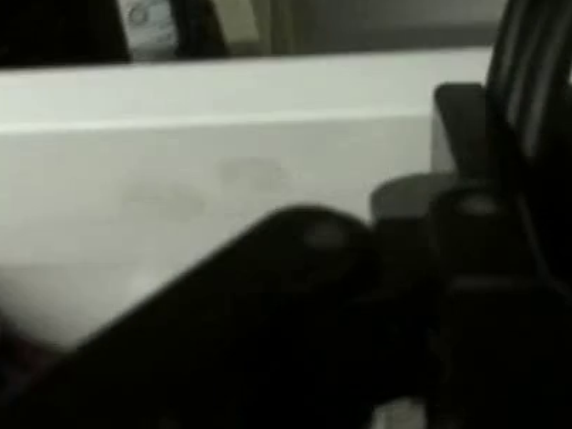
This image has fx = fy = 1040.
Of the spot at [558, 75] and the spot at [85, 135], the one with the larger depth is the spot at [85, 135].
The real-world distance between the spot at [558, 75] and the spot at [467, 239] is approximately 40 mm.
The spot at [90, 7] sits 475 mm from the camera.
The scene depth at the spot at [51, 388] is 100 mm.
